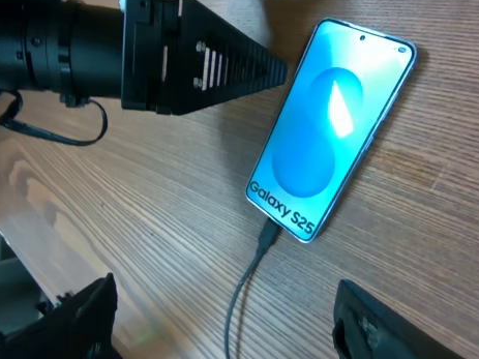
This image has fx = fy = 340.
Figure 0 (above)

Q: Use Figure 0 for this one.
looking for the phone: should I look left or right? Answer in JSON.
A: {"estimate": "right"}
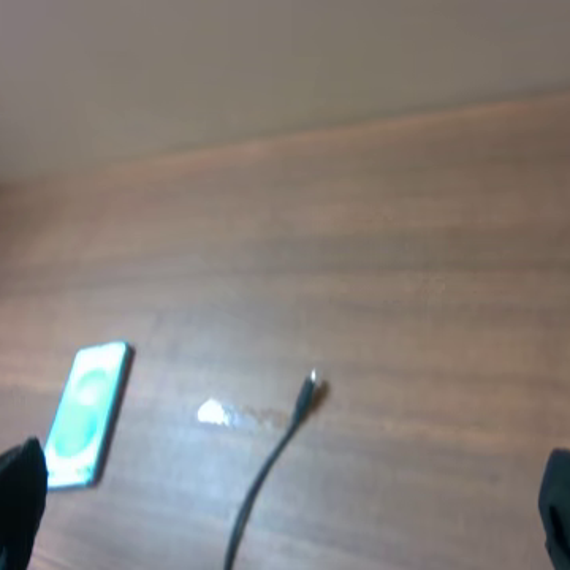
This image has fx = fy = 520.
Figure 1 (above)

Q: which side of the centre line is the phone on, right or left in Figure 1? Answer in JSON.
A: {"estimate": "left"}
